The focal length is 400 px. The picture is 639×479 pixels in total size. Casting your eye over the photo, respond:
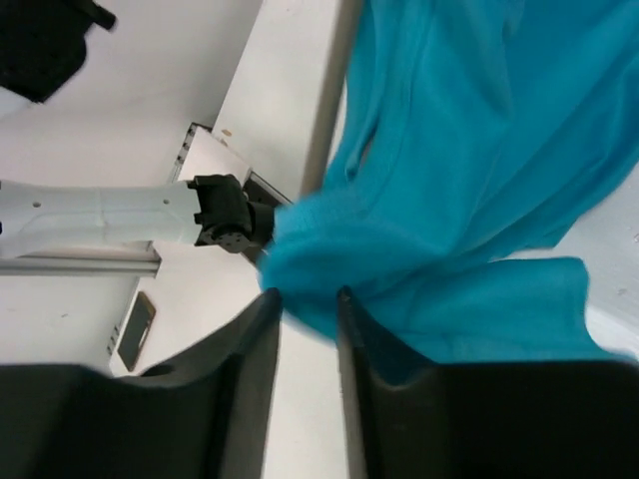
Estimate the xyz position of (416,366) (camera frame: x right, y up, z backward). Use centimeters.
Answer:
(1.8, -2.4, -7.5)

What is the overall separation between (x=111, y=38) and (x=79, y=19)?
19.15 inches

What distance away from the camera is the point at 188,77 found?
0.72 m

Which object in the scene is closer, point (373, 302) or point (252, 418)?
point (252, 418)

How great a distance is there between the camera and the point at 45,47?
0.693ft

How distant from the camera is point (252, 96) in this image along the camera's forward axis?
0.66 m

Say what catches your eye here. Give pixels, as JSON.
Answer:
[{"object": "t-shirt", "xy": [449, 200]}]

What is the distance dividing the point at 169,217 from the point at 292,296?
0.33m

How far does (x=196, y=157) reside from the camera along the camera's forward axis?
2.473ft

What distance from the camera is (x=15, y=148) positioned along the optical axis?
0.60 metres

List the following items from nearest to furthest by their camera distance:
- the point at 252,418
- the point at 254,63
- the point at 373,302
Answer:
the point at 252,418 < the point at 373,302 < the point at 254,63

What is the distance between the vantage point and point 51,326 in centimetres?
81.5

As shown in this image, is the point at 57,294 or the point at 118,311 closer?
the point at 57,294

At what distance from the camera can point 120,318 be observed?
925mm

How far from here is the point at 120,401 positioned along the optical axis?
40 millimetres

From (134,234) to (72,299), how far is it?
0.52 meters

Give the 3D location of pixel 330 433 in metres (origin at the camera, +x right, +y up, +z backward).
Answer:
(0.012, -0.243, -0.499)

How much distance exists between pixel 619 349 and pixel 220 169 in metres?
0.61
